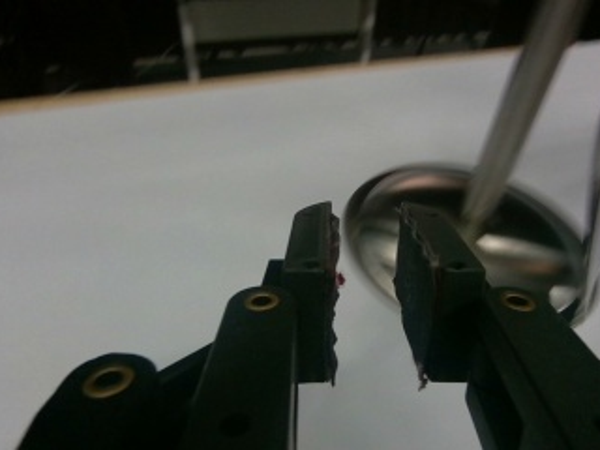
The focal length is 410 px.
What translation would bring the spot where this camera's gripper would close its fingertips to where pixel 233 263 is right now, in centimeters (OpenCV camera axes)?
(-4.8, 2.5, 11.6)

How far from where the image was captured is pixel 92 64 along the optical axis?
1.68 metres

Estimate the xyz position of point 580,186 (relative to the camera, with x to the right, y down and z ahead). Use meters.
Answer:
(0.207, -0.028, 0.285)

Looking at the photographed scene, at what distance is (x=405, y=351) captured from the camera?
0.605ft

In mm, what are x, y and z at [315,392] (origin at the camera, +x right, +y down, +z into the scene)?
(7, 70, 170)

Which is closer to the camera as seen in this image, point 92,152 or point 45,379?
point 45,379

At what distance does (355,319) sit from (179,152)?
0.18m

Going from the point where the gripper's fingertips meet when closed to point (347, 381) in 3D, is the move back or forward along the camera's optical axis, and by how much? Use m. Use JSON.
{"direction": "forward", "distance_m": 0.067}

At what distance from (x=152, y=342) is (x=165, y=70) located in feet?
6.07

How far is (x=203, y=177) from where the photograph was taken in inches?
10.99

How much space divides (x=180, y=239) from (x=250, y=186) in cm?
6.1

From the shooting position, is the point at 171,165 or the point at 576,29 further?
the point at 171,165

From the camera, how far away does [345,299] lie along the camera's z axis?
0.678 ft

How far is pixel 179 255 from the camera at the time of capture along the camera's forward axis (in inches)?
8.89

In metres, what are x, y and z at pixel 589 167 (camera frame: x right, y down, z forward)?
(0.228, -0.045, 0.304)

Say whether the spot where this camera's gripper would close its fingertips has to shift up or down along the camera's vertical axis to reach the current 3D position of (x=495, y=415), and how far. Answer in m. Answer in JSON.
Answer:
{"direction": "down", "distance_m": 0.035}

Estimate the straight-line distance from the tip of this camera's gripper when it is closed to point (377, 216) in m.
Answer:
0.14

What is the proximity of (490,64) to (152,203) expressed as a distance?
41.7 centimetres

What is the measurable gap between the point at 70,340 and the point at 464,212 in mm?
210

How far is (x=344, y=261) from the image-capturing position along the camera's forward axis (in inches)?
8.88

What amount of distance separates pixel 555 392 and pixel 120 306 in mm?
193

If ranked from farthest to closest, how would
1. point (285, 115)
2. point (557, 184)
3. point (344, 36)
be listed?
1. point (344, 36)
2. point (285, 115)
3. point (557, 184)

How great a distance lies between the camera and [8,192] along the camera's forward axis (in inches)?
10.29

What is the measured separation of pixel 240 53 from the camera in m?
1.92

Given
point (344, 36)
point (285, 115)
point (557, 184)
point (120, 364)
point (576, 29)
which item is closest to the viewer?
point (120, 364)

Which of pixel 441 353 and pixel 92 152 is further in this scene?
pixel 92 152

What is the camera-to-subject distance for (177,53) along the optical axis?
69.04 inches
